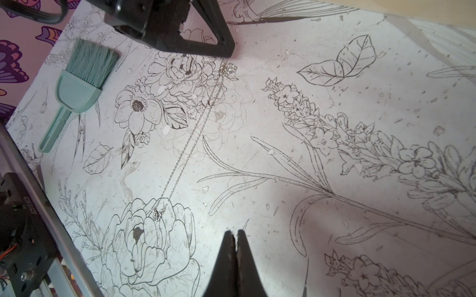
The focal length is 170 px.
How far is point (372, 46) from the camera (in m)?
0.15
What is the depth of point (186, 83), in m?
0.21
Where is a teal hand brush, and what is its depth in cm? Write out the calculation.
Pixel: (77, 85)
Opposite edges: (47, 152), (99, 45)
Size in the image = √((99 − 47)² + (152 − 45)²) = 119 px
Real size ≈ 18.9 cm
Depth = focal length × real size ÷ size in the image = 170 × 18.9 ÷ 119 = 27.0 cm
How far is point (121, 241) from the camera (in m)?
0.19
